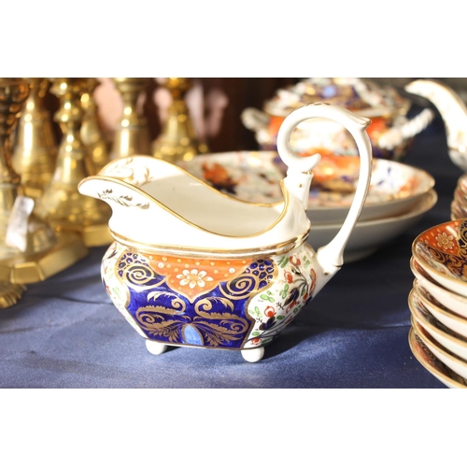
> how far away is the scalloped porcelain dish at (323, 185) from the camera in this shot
76.2 centimeters
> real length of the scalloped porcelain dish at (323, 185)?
19.0 centimeters
